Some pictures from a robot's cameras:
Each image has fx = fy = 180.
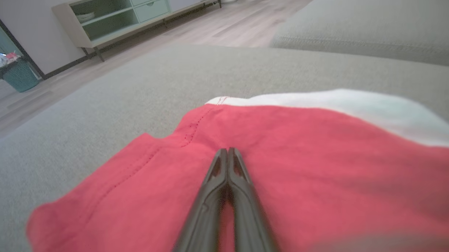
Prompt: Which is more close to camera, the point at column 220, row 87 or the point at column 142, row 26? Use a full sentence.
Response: Between the point at column 220, row 87 and the point at column 142, row 26, the lens is nearest to the point at column 220, row 87.

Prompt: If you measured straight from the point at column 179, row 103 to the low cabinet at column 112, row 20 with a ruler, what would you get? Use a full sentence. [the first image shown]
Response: The distance of the point at column 179, row 103 from the low cabinet at column 112, row 20 is about 2144 millimeters.

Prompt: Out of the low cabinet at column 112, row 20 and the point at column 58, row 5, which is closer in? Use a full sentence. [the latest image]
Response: The low cabinet at column 112, row 20 and the point at column 58, row 5 differ in depth, and the closer of them is the point at column 58, row 5.

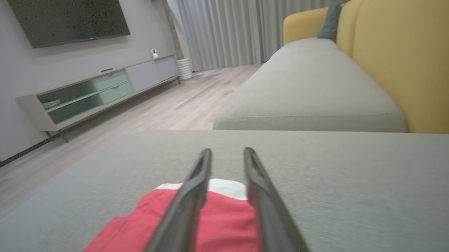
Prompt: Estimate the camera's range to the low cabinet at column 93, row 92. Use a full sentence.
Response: The range from the camera to the low cabinet at column 93, row 92 is 2009 millimeters.

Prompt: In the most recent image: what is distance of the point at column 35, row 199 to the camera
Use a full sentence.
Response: The picture puts the point at column 35, row 199 at a depth of 338 millimeters.

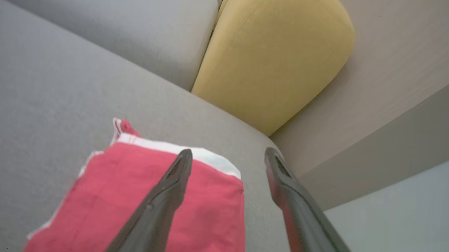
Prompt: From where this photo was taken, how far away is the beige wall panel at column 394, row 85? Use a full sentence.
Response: In this image, the depth of the beige wall panel at column 394, row 85 is roughly 357 millimeters.

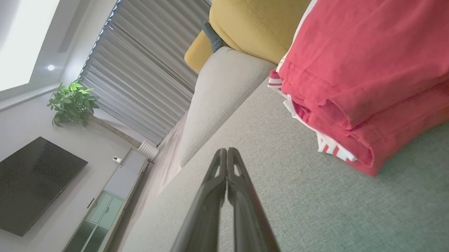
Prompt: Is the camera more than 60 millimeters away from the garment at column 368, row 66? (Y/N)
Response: Y

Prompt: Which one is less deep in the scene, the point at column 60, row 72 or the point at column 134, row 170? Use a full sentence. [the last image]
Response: Looking at the point at column 60, row 72 and the point at column 134, row 170, what sits nearer the lens is the point at column 134, row 170.

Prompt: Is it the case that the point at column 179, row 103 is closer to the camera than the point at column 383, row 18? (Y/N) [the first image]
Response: Y

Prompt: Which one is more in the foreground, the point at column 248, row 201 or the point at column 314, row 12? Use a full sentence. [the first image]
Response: Of the point at column 248, row 201 and the point at column 314, row 12, the camera is closer to the point at column 248, row 201.

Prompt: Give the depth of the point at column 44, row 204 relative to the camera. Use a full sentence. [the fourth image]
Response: The distance from the camera to the point at column 44, row 204 is 1893 millimeters.

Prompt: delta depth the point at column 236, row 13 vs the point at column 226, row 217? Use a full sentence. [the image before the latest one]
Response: Behind the point at column 226, row 217, at a greater camera distance, sits the point at column 236, row 13, by 261 millimeters.

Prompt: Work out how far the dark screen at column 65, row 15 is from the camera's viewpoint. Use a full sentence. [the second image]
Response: The depth at the dark screen at column 65, row 15 is 1903 millimeters.

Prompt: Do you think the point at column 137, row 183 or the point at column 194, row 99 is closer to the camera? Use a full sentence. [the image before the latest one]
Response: In the depth comparison of the point at column 137, row 183 and the point at column 194, row 99, the closer one is the point at column 137, row 183.

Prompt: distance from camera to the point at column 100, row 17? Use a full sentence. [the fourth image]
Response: The picture puts the point at column 100, row 17 at a depth of 3278 millimeters.

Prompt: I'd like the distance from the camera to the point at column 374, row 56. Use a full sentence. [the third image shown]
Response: The point at column 374, row 56 is at a depth of 423 millimeters.

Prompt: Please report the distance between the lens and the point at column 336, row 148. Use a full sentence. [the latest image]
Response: The camera sees the point at column 336, row 148 at a depth of 151 millimeters.

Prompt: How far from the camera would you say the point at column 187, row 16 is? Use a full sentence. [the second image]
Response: The point at column 187, row 16 is at a depth of 3834 millimeters.

